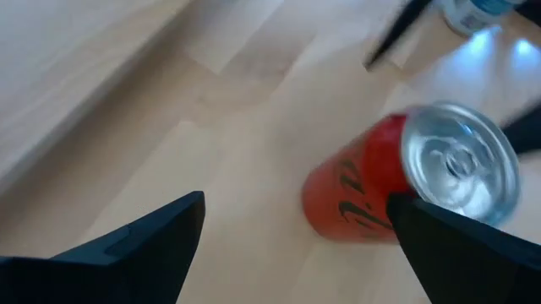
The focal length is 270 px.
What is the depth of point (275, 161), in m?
0.220
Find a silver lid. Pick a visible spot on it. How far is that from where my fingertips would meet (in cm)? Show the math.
Where the fingertips would meet: at (298, 202), depth ≈ 11.0 cm
Silver lid: at (459, 156), depth ≈ 11.1 cm
Forward = object depth − fingertip depth = 11.1 − 11.0 = 0.1 cm
Right of the fingertips ≈ 6.6 cm
Down from the fingertips ≈ -1.8 cm
Distance = √(forward² + right² + down²) = √(0.1² + 6.6² + (-1.8)²) = 6.8 cm
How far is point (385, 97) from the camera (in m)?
0.261
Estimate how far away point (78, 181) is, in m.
0.186
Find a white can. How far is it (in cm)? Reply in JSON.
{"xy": [470, 13], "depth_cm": 29.3}
